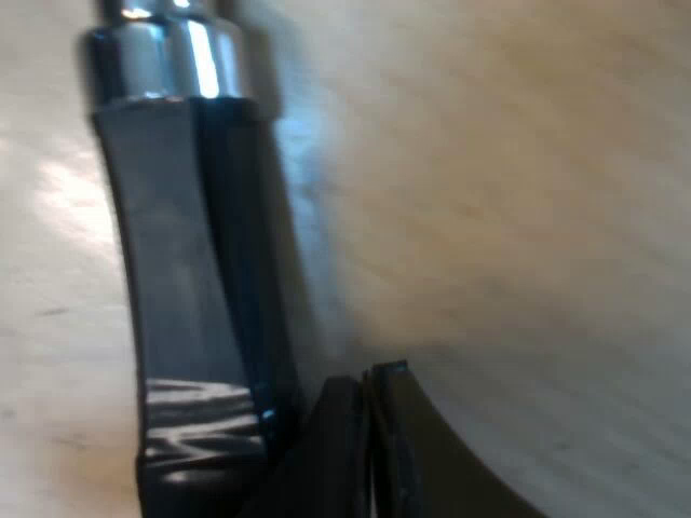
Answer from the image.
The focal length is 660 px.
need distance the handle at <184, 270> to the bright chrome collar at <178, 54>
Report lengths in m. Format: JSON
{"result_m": 0.030}

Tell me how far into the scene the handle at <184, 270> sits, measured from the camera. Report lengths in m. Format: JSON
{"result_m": 0.095}

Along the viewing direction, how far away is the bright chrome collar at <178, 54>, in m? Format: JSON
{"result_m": 0.091}

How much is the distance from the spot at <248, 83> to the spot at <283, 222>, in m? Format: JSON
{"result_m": 0.027}

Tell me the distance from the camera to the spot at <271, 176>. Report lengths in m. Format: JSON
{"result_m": 0.118}

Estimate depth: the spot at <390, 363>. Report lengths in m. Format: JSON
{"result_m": 0.123}

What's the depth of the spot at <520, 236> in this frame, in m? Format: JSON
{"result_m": 0.118}

